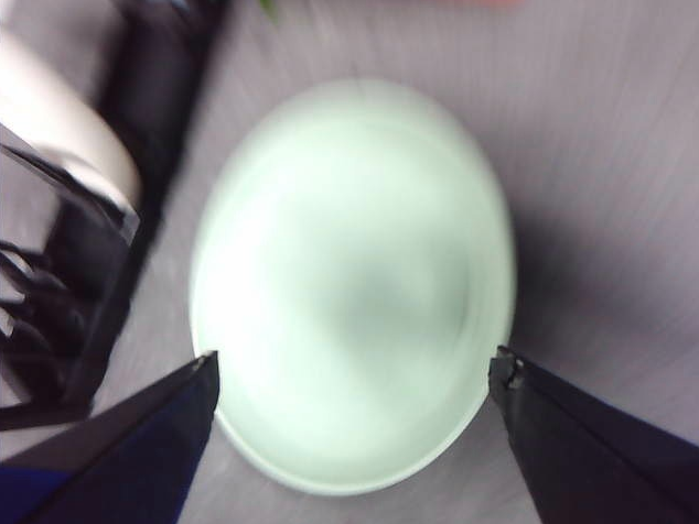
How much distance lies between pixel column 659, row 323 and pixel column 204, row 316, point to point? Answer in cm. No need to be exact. 24
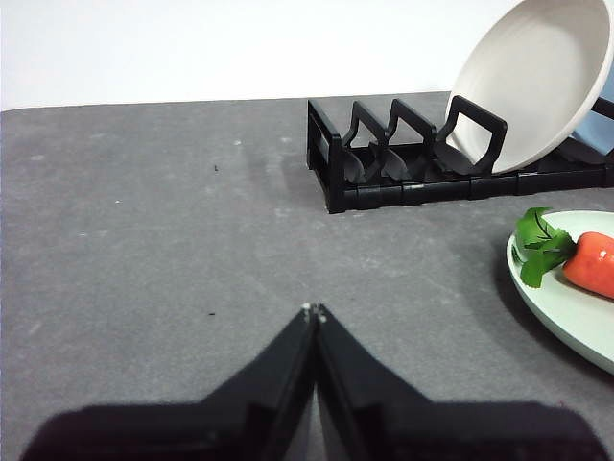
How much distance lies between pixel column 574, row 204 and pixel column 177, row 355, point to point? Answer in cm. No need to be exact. 41
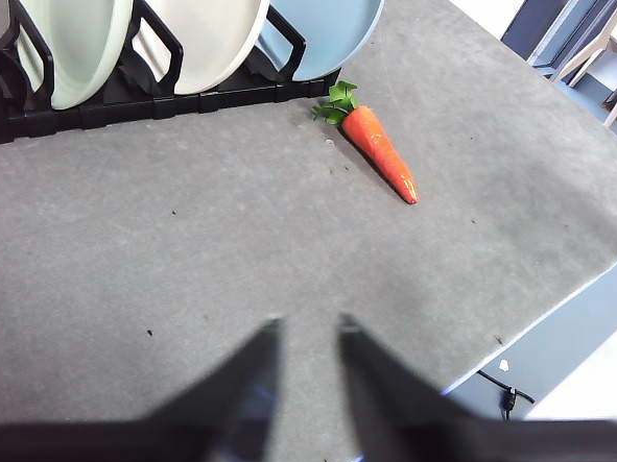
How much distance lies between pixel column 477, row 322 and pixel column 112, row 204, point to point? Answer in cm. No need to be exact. 36
